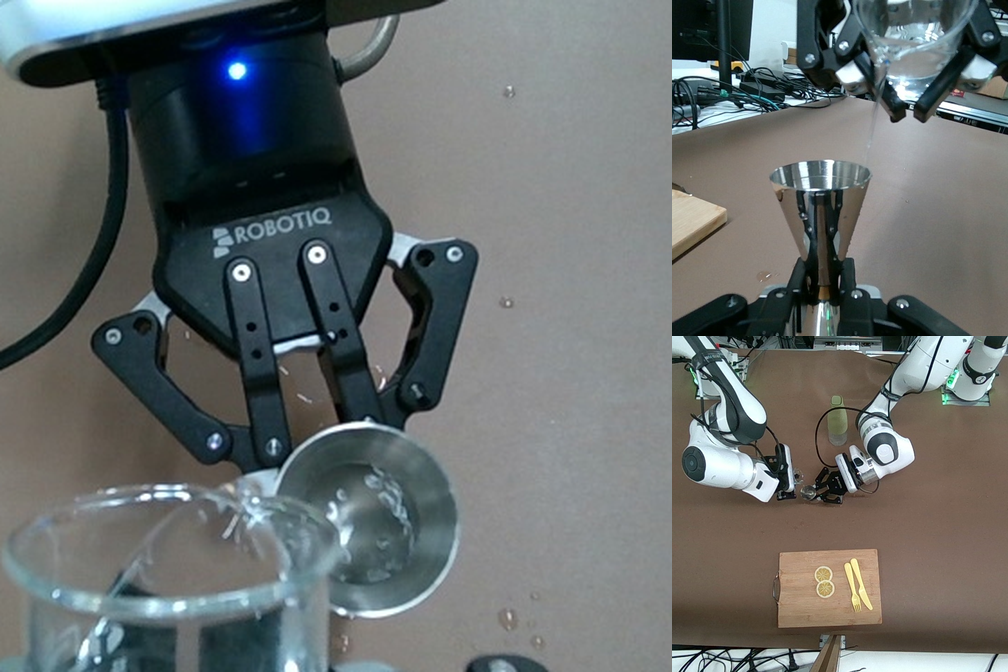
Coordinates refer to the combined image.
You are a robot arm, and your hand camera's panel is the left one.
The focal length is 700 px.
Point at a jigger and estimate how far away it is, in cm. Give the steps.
Position in the image: (377, 516)
Edge pixels: (334, 427), (418, 602)
Span in the image = √((418 − 334)² + (602 − 427)²) = 194 px
Real span ≈ 5.0 cm
Depth = focal length × real span / span in the image = 700 × 5.0 / 194 = 18.0 cm
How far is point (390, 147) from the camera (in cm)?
41.0
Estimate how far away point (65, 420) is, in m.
0.389
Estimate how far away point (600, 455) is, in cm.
32.3
